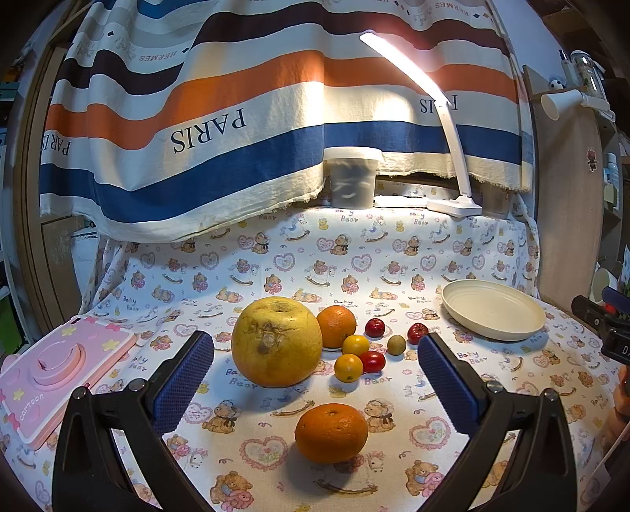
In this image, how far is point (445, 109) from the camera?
1.066ft

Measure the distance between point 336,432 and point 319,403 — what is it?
0.07 metres

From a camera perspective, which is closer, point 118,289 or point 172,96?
point 172,96

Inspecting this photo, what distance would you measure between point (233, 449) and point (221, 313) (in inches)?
9.13

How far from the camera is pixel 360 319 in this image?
337 millimetres

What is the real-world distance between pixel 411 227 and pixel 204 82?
0.42 metres

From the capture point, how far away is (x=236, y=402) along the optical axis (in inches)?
7.28

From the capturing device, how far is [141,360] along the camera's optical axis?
0.21m

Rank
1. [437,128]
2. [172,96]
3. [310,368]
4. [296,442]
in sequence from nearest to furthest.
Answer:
[296,442] → [310,368] → [172,96] → [437,128]

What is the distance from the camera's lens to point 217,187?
1.066 feet

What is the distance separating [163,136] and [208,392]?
34.3cm

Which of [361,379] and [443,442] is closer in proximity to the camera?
[443,442]

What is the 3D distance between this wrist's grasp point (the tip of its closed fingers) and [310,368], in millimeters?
93

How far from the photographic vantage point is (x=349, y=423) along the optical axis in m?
0.13

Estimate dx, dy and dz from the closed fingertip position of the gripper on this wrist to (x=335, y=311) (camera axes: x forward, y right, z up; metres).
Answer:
(0.134, 0.024, -0.019)

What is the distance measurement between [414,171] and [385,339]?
370 mm

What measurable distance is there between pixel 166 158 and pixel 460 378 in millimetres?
402

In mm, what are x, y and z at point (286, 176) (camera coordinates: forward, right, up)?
(335, -40, 127)

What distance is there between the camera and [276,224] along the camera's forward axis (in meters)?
0.38

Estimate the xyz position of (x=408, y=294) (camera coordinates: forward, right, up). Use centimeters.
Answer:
(40.8, 17.0, -5.6)

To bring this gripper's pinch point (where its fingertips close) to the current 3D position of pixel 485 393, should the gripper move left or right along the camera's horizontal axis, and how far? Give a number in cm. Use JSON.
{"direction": "right", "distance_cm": 5.7}

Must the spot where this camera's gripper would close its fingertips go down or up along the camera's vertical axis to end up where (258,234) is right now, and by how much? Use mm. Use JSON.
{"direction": "up", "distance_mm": 82}

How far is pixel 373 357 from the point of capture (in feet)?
0.74

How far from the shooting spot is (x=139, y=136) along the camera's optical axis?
10.93 inches

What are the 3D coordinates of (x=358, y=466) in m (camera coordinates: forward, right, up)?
(0.125, 0.032, -0.145)

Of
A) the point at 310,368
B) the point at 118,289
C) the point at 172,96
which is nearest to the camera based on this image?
the point at 310,368

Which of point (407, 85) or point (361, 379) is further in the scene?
point (407, 85)
